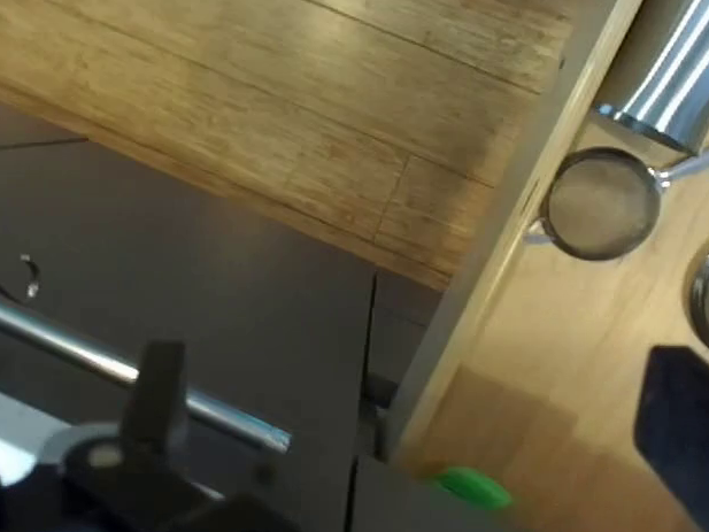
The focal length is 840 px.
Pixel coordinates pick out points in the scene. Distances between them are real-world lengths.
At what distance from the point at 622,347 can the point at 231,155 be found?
0.74 metres

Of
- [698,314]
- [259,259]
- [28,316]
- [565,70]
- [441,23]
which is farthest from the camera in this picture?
[441,23]

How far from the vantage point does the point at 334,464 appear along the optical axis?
47.1 centimetres

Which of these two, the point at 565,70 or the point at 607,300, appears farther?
the point at 607,300

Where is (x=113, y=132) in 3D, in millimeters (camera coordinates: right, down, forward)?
(-356, -197, 1214)

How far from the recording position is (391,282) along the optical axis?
105.8 centimetres

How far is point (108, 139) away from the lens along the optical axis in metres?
1.22

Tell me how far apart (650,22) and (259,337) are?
0.33 metres

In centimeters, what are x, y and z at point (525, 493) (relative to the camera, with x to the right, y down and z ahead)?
(12.3, 16.7, 63.2)

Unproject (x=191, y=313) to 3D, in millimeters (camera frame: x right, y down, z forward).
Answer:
(-122, 35, 616)

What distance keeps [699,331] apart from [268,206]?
72.9 cm

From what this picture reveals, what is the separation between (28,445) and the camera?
0.32 meters

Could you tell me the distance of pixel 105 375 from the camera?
378mm

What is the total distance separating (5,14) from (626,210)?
97.4 cm

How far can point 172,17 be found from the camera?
1184 millimetres

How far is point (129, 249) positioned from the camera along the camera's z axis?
705 millimetres

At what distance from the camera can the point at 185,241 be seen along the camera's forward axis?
81.4 cm

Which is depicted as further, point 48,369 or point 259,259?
point 259,259

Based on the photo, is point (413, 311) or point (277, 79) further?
point (277, 79)

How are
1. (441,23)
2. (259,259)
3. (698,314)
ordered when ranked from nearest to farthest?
(698,314) < (259,259) < (441,23)

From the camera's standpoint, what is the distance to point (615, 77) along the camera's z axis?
525 mm

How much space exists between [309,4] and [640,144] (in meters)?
0.70

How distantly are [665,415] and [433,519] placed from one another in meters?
0.32
